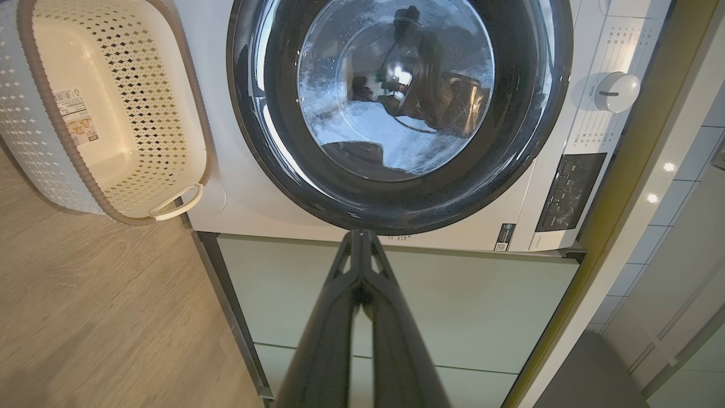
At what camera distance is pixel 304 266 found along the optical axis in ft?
2.101

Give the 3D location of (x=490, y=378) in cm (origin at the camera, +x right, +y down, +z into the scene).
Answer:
(34.9, 48.7, 73.0)

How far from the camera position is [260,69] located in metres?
0.417

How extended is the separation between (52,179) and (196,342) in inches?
22.09

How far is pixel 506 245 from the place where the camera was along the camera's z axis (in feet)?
1.706

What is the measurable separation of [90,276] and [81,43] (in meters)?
0.376

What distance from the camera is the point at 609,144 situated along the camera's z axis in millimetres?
421

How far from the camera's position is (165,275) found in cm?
59.9

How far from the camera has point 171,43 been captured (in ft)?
1.400

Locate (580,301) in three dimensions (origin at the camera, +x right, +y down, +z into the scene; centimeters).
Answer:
(43.4, 20.6, 53.1)

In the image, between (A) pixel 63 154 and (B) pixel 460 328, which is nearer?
(A) pixel 63 154

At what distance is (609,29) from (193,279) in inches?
37.00

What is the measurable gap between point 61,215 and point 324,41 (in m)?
0.479

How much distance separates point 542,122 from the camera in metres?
0.376

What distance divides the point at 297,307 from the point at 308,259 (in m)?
0.184

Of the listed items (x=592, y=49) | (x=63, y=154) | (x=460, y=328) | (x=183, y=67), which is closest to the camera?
(x=63, y=154)

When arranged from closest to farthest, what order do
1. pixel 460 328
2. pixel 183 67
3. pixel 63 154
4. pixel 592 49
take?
pixel 63 154 → pixel 592 49 → pixel 183 67 → pixel 460 328

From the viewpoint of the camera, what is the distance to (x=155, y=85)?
18.33 inches

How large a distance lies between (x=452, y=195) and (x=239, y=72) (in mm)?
388

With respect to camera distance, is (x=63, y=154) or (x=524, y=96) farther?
(x=524, y=96)

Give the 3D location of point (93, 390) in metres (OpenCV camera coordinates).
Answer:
(-0.461, 0.333, 0.443)

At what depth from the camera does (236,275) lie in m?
0.698

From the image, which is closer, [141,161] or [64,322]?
[64,322]
